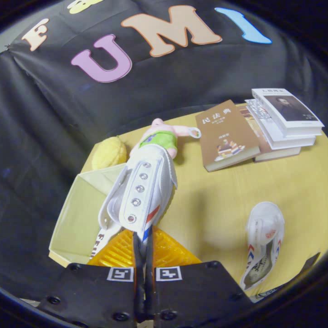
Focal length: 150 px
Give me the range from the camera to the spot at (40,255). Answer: 46.7 cm
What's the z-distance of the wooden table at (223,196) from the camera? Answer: 36.3 cm
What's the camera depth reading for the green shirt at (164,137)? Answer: 45.3 cm
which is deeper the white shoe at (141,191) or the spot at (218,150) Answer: The spot at (218,150)
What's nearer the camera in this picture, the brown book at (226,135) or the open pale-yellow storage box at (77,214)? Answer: The open pale-yellow storage box
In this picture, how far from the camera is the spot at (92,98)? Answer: 72.4 cm
